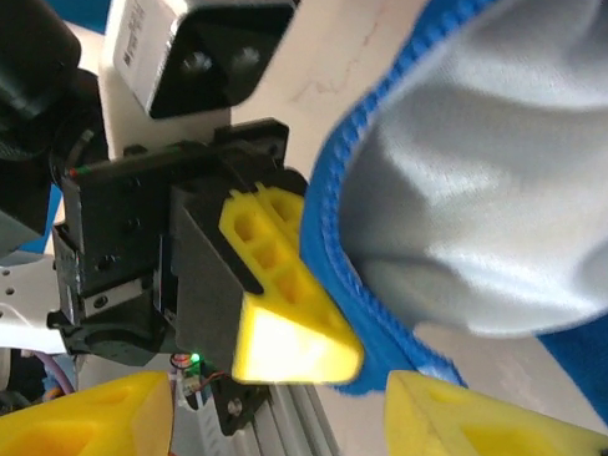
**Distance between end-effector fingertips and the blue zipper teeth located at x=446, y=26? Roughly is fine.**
8 centimeters.

